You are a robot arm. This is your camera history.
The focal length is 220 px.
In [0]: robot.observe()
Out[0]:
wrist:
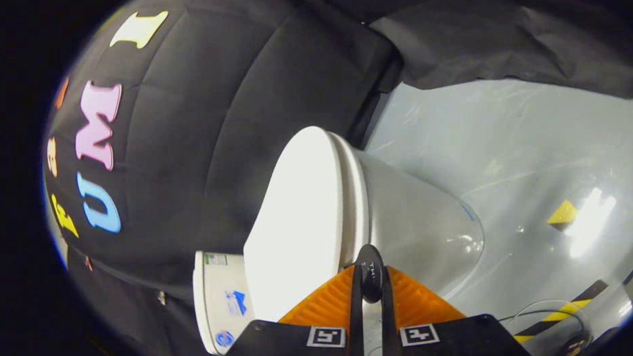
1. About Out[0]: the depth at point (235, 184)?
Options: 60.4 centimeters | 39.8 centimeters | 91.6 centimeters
91.6 centimeters
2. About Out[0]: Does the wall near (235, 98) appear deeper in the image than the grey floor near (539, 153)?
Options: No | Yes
Yes
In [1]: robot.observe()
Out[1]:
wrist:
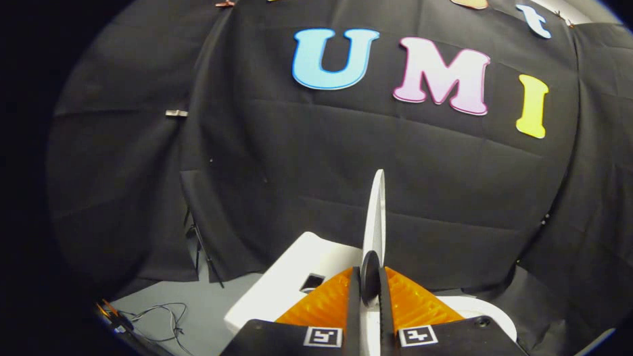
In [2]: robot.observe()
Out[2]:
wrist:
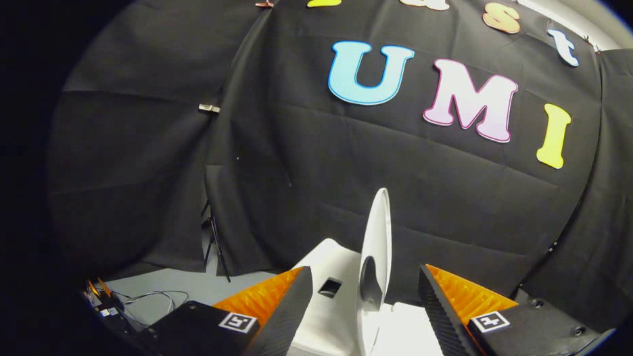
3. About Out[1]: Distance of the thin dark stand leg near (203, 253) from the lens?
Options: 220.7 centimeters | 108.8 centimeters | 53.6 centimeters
108.8 centimeters
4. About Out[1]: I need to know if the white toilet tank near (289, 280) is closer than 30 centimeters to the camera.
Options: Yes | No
No
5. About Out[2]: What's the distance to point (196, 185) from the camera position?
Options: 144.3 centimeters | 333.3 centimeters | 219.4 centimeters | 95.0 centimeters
95.0 centimeters
